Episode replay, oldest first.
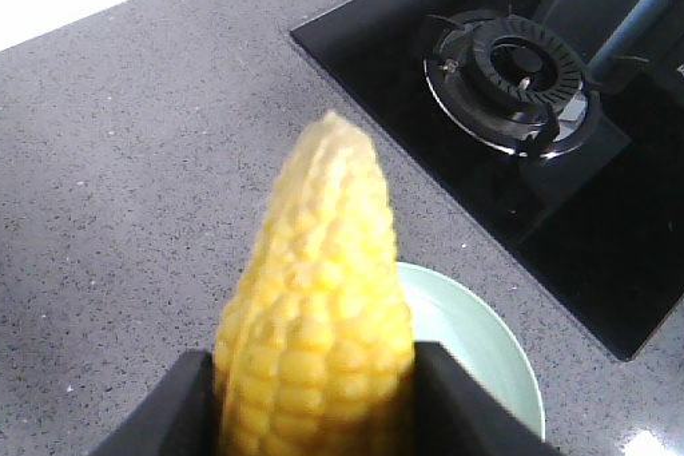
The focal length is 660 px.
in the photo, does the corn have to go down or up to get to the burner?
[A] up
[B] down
[A]
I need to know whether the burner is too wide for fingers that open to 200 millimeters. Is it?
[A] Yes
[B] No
[B]
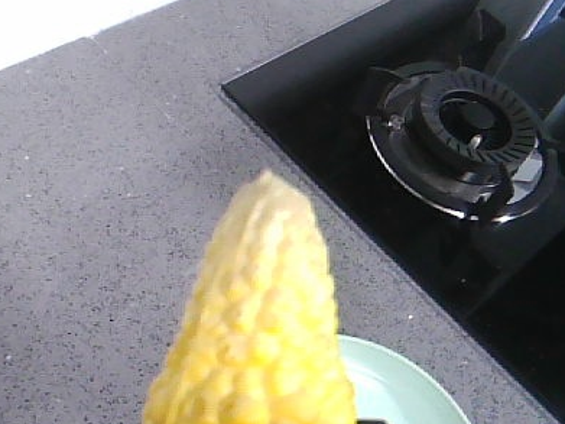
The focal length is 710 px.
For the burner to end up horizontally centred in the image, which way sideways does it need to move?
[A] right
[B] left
[B]
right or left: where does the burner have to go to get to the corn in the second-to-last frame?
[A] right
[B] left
[B]
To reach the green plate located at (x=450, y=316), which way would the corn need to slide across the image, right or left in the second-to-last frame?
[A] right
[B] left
[A]
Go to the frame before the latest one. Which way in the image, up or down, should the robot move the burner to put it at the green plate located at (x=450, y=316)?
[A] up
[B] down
[B]
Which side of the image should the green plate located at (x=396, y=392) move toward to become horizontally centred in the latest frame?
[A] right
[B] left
[B]
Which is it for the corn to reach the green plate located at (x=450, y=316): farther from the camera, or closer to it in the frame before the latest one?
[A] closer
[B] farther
[B]
